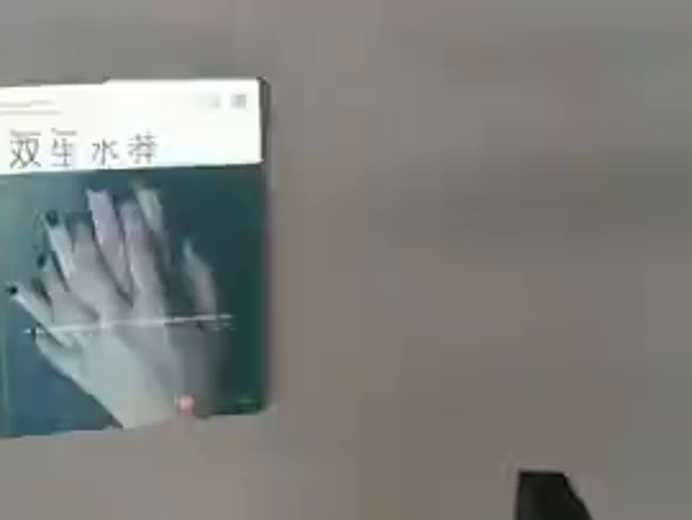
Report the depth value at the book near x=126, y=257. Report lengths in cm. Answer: 58.3 centimetres
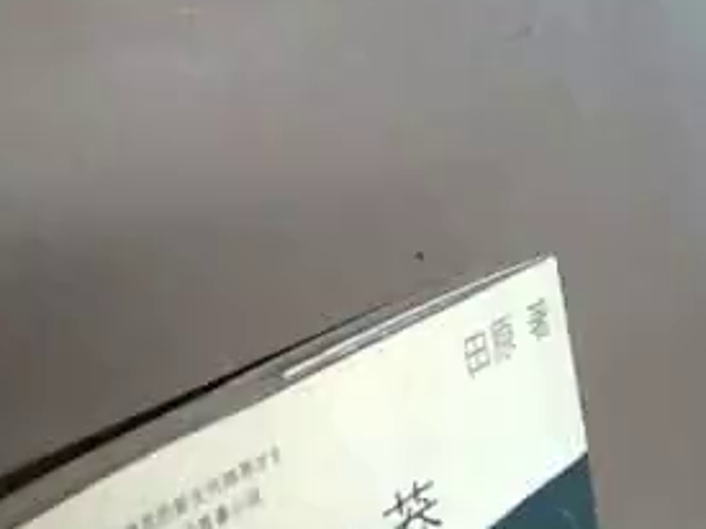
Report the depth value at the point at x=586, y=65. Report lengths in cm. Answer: 27.8 centimetres
